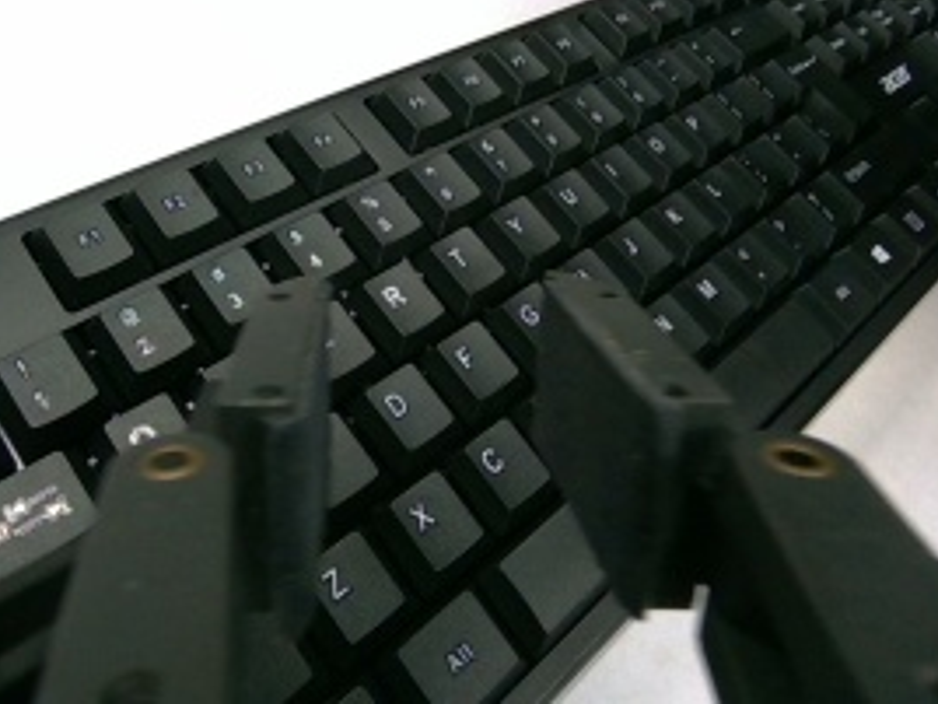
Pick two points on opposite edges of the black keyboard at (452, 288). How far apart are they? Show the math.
Real span ≈ 13.4 cm
Edge pixels: (374, 82), (591, 652)
Span in the image = √((591 - 374)² + (652 - 82)²) = 610 px
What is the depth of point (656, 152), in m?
0.202
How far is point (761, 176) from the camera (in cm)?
21.0
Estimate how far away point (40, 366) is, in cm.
13.0
